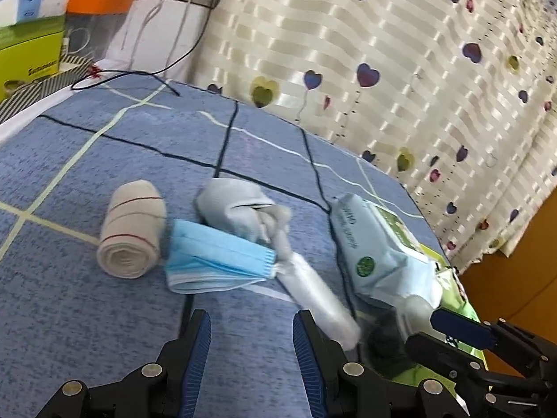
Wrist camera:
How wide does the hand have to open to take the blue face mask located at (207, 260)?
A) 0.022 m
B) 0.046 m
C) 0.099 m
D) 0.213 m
B
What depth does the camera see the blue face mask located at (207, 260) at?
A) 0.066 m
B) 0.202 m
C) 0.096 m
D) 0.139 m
B
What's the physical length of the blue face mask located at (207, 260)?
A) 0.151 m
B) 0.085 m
B
